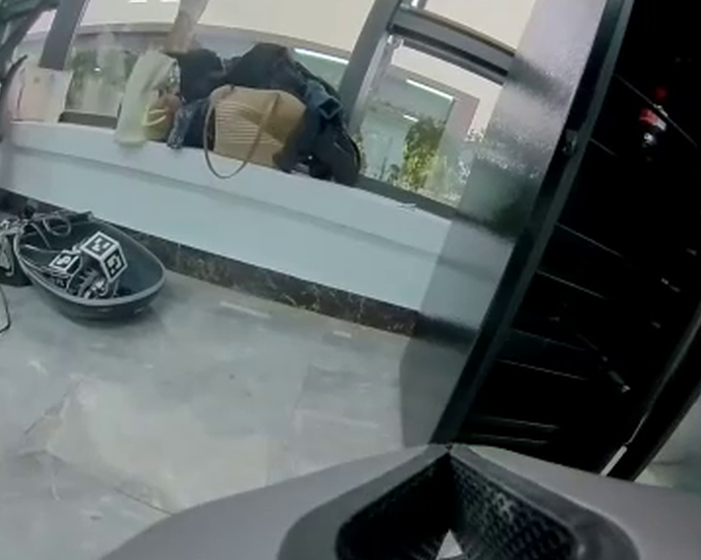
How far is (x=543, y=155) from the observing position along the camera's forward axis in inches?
10.21

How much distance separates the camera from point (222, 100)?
0.802m

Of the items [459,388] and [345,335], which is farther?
[345,335]

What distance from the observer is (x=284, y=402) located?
57.6 cm

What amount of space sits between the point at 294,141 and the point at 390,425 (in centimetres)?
76.7

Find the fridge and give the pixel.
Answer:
[643,202]

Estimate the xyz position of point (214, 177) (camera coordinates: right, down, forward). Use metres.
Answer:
(-0.406, -0.298, 0.874)

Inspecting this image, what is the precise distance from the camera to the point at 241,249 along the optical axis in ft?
3.083

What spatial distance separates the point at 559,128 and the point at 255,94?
81.6 cm

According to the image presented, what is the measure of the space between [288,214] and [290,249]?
103 millimetres

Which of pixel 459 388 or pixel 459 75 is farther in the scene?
pixel 459 75

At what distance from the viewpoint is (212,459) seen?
1.395 ft

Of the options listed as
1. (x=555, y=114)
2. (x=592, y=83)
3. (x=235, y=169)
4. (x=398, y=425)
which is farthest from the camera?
(x=235, y=169)

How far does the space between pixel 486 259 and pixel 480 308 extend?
69 millimetres

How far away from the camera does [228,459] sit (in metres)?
0.432

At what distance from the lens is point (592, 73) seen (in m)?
0.206

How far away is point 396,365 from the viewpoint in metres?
0.775

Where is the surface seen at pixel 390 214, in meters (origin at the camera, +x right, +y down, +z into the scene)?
(0.109, -0.188, 0.838)
